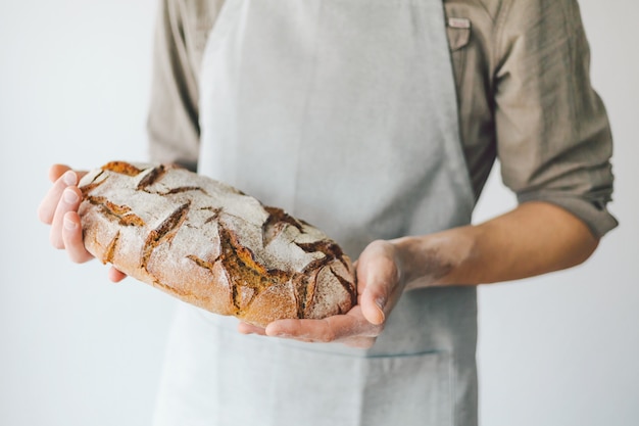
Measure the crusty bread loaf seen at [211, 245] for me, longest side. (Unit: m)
0.310

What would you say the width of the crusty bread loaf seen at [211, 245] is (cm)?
13.0

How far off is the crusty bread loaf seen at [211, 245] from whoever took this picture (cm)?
104.3

